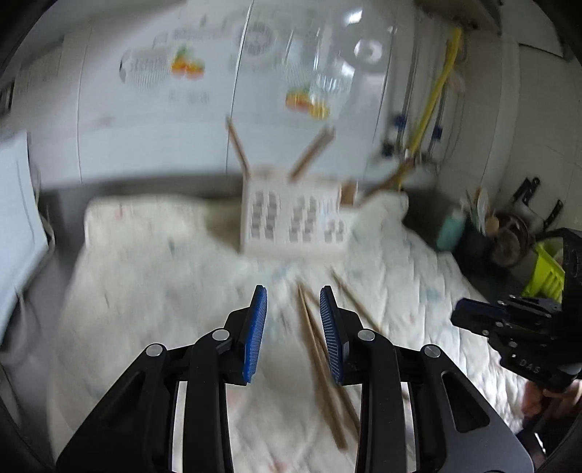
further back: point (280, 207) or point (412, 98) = point (412, 98)
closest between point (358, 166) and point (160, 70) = point (160, 70)
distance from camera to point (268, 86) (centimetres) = 34.9
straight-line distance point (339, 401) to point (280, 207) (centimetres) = 27.0
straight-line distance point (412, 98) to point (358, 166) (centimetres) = 25.1
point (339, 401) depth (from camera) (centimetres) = 18.6
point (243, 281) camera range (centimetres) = 32.4
